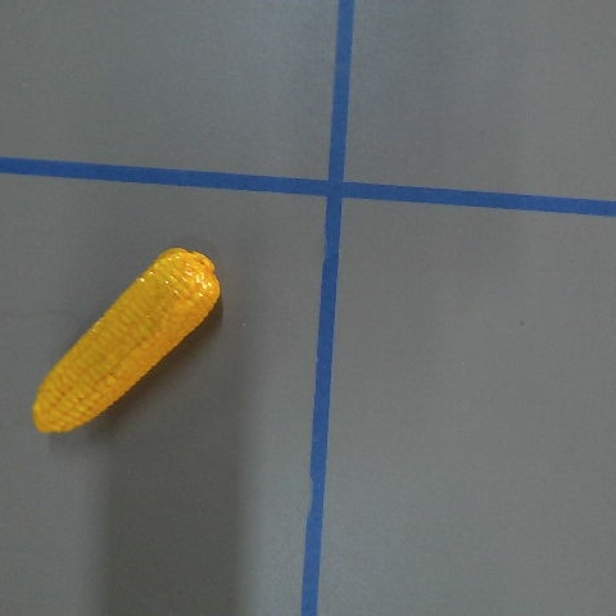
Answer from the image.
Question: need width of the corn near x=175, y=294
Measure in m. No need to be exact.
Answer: About 0.04 m.

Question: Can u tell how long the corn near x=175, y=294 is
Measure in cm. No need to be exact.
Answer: Around 14 cm long.

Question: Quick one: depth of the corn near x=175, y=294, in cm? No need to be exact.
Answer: Close to 33 cm.

